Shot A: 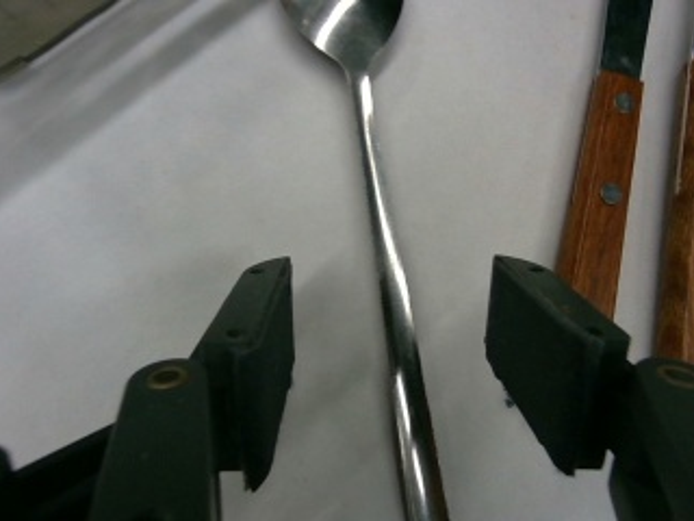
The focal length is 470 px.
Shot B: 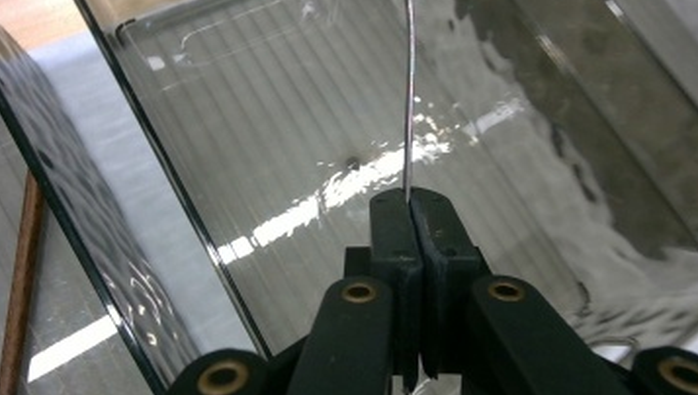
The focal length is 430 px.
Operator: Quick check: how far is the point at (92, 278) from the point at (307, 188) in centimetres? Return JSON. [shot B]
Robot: {"value_cm": 11.2}
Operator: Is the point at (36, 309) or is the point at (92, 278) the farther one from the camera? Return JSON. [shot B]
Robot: {"value": "point at (36, 309)"}
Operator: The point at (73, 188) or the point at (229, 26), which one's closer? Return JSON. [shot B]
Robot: {"value": "point at (73, 188)"}
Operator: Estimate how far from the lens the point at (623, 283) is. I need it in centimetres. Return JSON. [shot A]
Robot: {"value_cm": 13.2}
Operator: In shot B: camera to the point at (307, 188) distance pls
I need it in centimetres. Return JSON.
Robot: {"value_cm": 21.7}
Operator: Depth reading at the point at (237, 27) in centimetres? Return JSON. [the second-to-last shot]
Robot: {"value_cm": 13.2}
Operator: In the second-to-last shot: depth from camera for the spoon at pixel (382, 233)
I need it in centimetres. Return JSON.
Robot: {"value_cm": 12.7}
